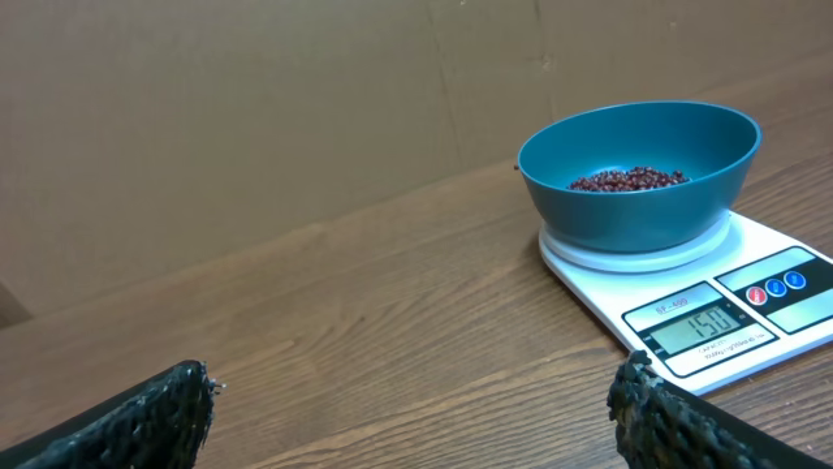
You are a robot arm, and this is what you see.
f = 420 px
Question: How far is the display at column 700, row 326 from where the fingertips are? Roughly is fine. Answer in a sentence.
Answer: That's about 0.25m.

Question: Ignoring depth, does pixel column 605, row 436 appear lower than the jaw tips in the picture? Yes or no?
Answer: Yes.

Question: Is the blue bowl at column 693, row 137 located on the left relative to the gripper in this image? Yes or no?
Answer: No

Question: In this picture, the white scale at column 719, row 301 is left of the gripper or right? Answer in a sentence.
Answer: The answer is right.

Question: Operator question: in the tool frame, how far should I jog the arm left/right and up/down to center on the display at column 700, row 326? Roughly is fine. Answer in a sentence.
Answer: Go 0.18m right and 0.10m down.

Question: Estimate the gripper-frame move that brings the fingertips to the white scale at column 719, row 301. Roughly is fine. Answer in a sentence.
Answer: It's 0.20m right, 0.09m down and 0.16m forward.

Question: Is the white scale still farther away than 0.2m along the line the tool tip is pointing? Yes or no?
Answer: No

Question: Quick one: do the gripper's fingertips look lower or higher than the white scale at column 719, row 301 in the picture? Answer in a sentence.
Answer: The gripper's fingertips are lower in the picture.

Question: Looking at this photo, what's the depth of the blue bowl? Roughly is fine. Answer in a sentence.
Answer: The depth is 0.36m.

